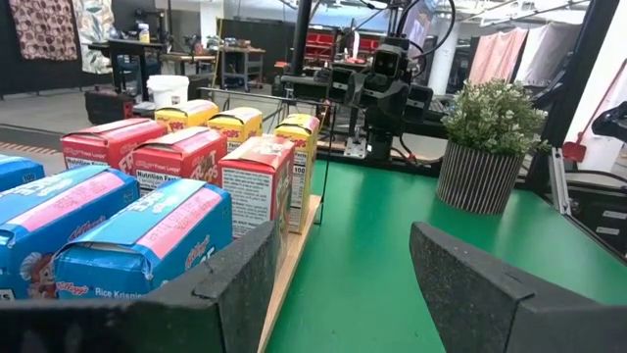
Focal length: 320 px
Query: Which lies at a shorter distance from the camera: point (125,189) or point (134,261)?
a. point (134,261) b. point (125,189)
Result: a
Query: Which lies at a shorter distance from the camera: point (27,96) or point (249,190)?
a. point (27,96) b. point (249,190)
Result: b
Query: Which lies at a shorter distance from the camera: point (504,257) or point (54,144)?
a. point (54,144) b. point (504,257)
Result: b
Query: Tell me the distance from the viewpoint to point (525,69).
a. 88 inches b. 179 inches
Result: b
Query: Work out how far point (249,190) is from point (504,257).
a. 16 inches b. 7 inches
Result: a
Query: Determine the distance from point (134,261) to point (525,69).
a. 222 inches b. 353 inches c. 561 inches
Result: a
